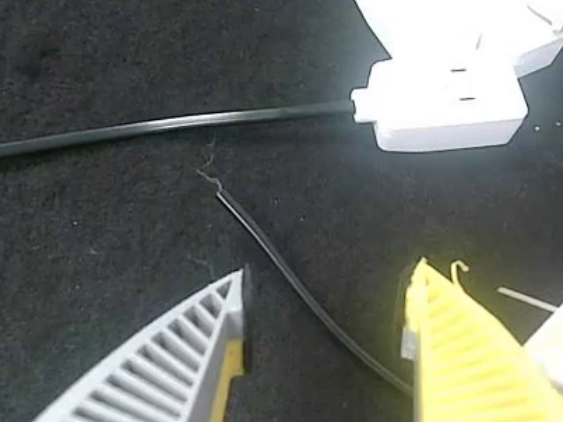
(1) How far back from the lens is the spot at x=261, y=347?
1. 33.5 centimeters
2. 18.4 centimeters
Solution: 2. 18.4 centimeters
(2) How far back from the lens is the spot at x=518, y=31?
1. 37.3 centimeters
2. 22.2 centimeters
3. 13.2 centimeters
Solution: 2. 22.2 centimeters
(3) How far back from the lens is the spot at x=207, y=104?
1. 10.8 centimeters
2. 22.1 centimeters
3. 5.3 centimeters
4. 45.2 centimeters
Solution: 2. 22.1 centimeters
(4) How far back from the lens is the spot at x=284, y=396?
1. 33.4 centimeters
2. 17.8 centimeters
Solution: 2. 17.8 centimeters
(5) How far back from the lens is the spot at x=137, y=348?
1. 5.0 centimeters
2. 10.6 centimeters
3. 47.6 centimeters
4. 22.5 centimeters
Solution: 2. 10.6 centimeters
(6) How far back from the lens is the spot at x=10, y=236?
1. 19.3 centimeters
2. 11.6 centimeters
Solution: 1. 19.3 centimeters
